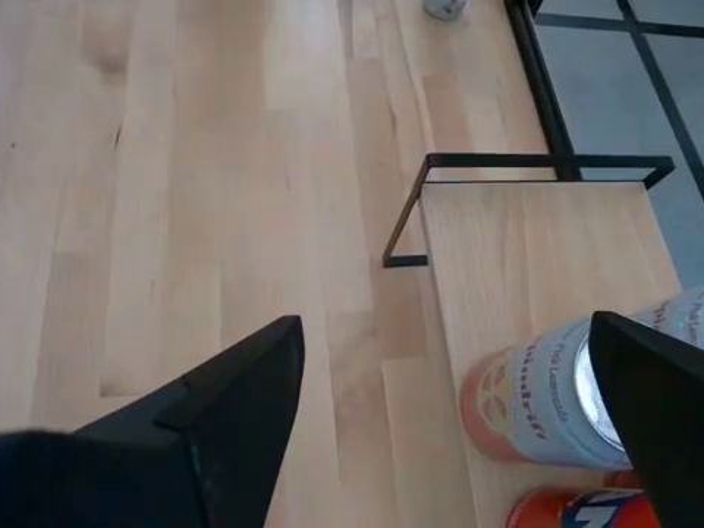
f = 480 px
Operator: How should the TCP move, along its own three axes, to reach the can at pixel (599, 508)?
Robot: 3.1 inches to the right, 4.8 inches down and 2.6 inches forward
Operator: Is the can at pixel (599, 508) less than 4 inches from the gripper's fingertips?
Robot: no
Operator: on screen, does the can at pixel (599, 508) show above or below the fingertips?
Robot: below
